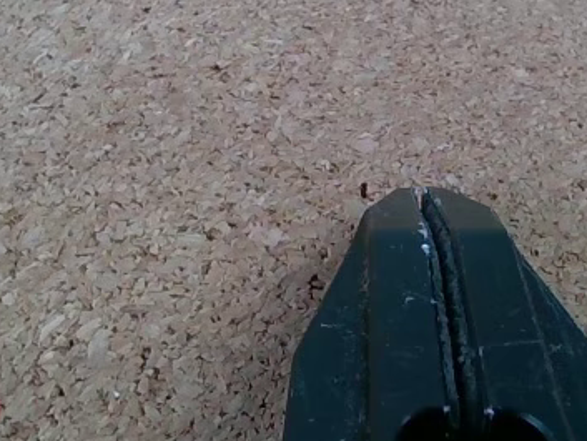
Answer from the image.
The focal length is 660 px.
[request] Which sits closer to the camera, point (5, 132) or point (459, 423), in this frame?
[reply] Looks like point (459, 423).
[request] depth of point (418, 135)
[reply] Looks like 118 mm.
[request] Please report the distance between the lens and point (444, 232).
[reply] Close to 83 mm.
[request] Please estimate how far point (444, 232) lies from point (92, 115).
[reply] About 68 mm, straight-line.
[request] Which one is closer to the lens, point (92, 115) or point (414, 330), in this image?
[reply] Point (414, 330) is the nearer one.
